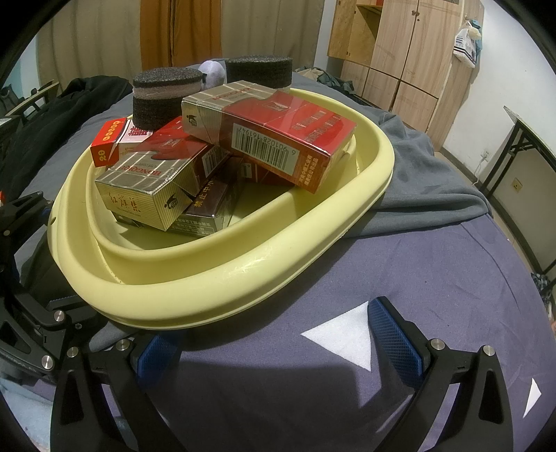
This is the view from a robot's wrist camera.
Relative to the camera, the spot at pixel (380, 341) sits at a depth of 91 mm.
Measured from the camera, the closer of the spot at pixel (267, 48) and the spot at pixel (163, 392) is the spot at pixel (163, 392).
Going straight from the spot at pixel (163, 392) to the spot at pixel (315, 292) covers 100 mm.
Comparing how far the spot at pixel (203, 362) and the spot at pixel (315, 292) are from the camera, the nearer is the spot at pixel (203, 362).
